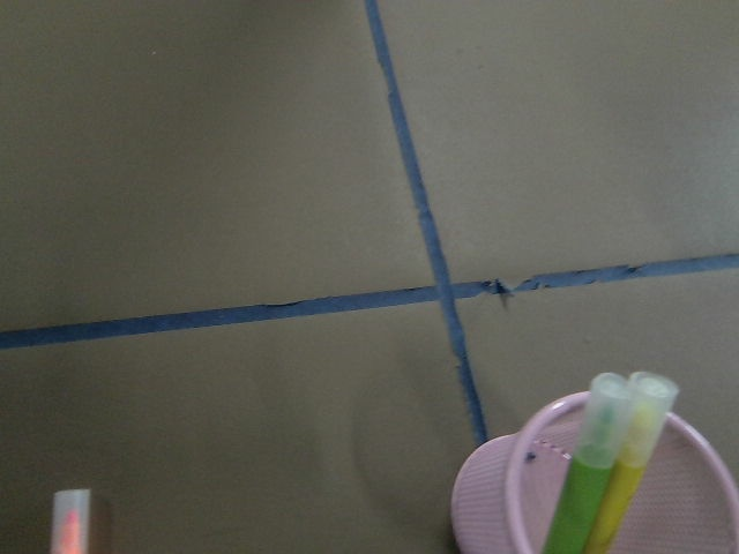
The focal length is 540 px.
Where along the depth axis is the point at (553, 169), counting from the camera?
Somewhere near 38.3cm.
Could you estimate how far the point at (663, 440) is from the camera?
That's 22.2cm.
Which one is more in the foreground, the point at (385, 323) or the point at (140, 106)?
The point at (385, 323), it seems.
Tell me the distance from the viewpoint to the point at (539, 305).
33.7cm from the camera.
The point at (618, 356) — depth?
Maybe 32.7cm.
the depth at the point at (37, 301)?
30.7cm.
